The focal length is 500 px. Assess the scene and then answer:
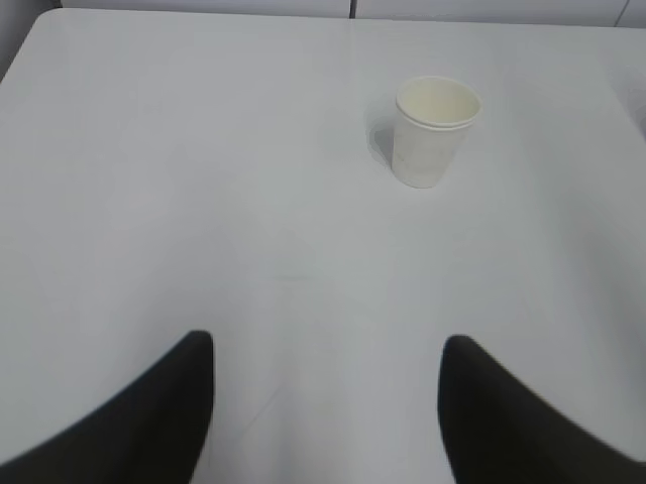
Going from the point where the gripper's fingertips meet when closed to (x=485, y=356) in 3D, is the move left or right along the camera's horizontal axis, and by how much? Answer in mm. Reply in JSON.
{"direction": "right", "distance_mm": 32}

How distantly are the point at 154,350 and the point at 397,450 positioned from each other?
0.18 meters

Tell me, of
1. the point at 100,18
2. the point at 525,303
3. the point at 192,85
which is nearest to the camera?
the point at 525,303

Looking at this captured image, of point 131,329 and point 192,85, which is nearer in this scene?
point 131,329

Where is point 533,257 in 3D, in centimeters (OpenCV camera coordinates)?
(18.3, 2.8, 43.4)

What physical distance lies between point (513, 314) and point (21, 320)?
1.221ft

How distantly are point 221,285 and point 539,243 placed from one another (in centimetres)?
28.0

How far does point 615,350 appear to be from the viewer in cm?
38.2

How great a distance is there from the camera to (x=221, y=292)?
0.39 m

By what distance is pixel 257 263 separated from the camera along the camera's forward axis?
41.2cm

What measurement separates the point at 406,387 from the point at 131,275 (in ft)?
0.75

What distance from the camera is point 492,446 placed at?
89 mm

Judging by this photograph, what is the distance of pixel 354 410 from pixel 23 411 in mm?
216

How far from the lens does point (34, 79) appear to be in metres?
0.55

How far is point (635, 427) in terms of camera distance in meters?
0.34

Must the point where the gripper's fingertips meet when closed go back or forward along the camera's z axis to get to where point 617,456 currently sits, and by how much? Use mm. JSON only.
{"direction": "back", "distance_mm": 47}

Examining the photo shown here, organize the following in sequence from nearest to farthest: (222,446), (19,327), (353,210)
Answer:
(222,446) → (19,327) → (353,210)

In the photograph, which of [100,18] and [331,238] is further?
[100,18]

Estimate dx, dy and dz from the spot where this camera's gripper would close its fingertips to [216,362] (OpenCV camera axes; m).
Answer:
(-0.078, 0.066, 0.235)

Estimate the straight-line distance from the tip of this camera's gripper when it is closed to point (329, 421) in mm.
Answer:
236

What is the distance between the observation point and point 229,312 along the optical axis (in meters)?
0.38

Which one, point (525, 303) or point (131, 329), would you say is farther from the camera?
point (525, 303)

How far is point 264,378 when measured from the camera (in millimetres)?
350

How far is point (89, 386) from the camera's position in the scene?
338 millimetres

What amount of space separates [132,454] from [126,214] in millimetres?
393

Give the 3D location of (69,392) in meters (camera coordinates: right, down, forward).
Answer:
(-0.170, 0.112, 0.335)

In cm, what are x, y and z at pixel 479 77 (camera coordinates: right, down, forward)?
(19.1, -18.1, 60.8)
